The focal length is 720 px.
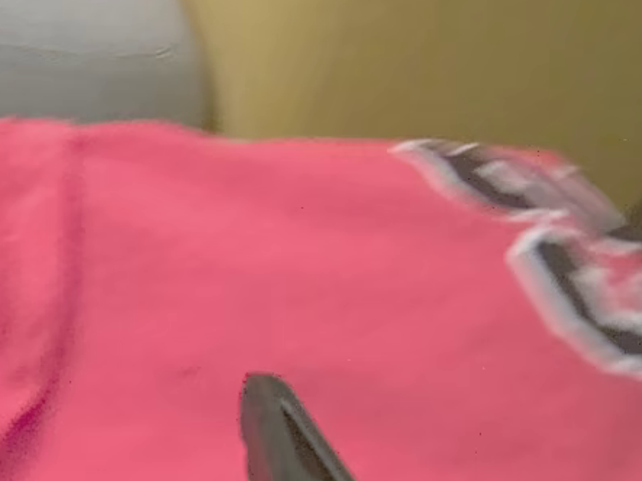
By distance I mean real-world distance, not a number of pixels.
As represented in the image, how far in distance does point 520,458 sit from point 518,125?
0.40 metres

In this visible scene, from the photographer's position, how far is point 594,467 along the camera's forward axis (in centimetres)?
15.9

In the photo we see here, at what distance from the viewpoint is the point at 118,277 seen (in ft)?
0.52

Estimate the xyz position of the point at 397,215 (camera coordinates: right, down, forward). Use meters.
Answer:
(0.018, -0.006, 0.200)

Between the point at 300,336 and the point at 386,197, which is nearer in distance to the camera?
the point at 300,336

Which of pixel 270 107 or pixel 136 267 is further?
pixel 270 107

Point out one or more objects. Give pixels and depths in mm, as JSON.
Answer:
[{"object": "garment", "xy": [319, 371], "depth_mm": 160}]

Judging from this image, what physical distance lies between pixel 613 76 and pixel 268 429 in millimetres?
489

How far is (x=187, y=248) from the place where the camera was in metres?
0.17

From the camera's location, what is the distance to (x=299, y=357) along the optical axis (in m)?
0.16

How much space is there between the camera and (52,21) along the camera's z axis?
0.47m

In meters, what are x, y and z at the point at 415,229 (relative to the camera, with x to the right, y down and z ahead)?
(0.022, -0.002, 0.198)

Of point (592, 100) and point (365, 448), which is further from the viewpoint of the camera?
point (592, 100)

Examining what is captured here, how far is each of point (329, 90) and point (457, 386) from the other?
350 mm

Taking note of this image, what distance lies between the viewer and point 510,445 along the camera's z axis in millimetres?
158

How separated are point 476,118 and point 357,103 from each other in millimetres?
78

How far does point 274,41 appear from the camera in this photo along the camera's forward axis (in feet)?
1.67

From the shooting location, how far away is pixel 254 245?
7.02 inches
